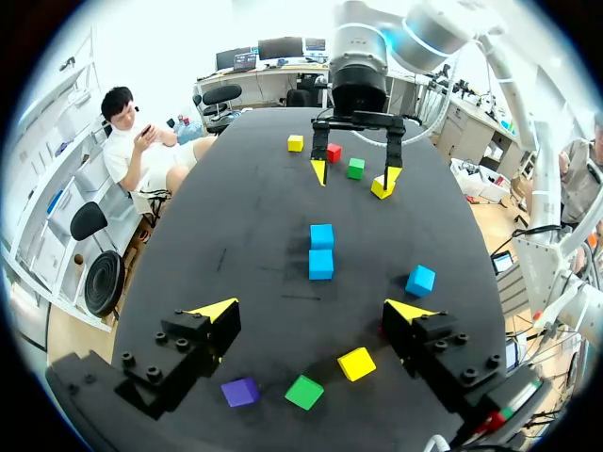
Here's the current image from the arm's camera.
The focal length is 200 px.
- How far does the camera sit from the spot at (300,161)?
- 42.5 centimeters
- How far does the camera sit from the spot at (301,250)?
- 29.3 centimeters
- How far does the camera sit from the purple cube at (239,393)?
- 14.9 centimeters
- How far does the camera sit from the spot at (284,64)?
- 182.1 centimeters
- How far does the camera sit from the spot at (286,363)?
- 19.9 centimeters
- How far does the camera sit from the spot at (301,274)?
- 27.0 centimeters
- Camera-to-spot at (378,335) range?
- 21.8 centimeters
